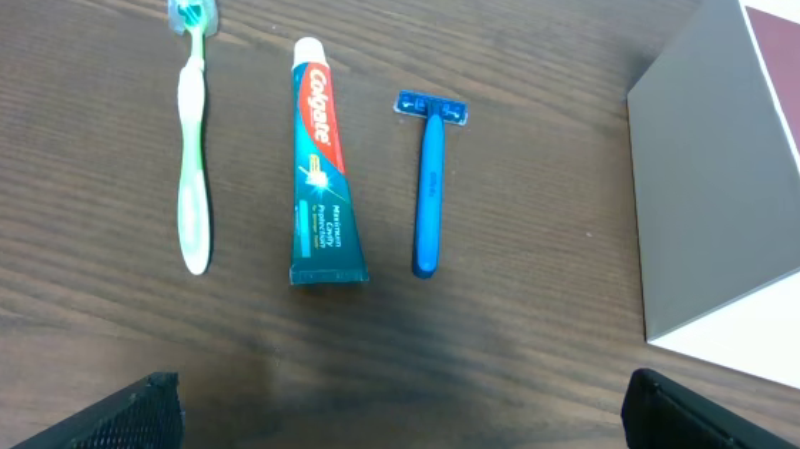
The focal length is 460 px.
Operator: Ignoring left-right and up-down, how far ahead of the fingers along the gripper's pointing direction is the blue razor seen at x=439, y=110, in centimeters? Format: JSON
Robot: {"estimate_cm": 20.0}
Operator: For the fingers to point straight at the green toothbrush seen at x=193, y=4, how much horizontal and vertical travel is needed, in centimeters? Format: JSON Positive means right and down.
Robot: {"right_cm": -11.3, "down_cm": -7.4}
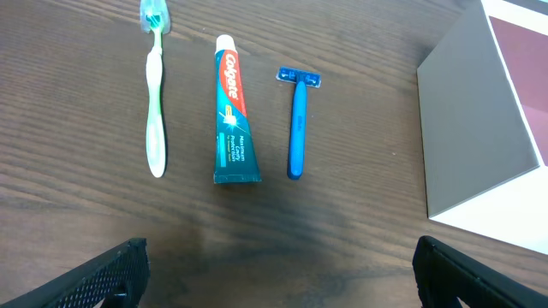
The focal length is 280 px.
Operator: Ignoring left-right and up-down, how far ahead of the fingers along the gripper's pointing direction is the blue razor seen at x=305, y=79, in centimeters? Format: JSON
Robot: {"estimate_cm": 20.0}
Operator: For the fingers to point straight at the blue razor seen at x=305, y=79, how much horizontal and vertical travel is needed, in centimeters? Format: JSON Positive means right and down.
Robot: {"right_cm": 2.8, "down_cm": -1.9}
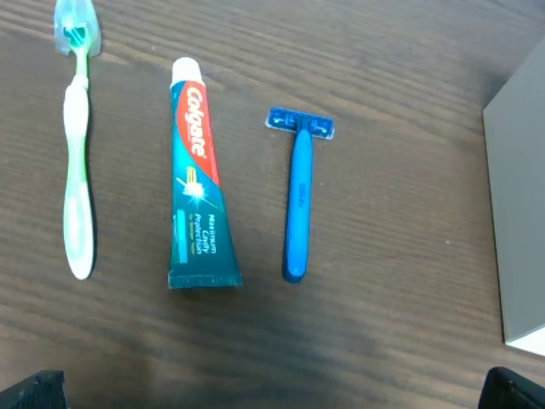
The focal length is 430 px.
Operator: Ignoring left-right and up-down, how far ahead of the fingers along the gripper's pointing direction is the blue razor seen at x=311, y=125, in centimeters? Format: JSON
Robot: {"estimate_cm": 20.1}
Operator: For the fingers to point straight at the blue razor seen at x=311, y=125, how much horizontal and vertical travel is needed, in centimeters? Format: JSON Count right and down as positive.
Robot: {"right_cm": 2.9, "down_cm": -1.8}
